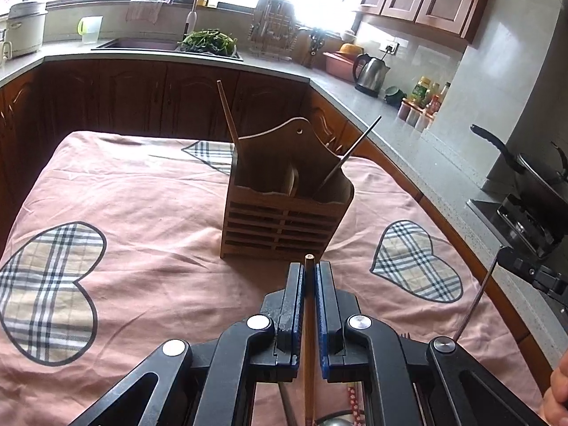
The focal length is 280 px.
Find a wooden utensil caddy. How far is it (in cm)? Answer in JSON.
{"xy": [276, 218], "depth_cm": 32.7}
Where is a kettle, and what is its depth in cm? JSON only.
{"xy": [372, 73], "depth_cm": 141.6}
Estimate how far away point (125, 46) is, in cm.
112.6
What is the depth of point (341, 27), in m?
1.830
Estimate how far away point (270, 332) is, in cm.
7.2
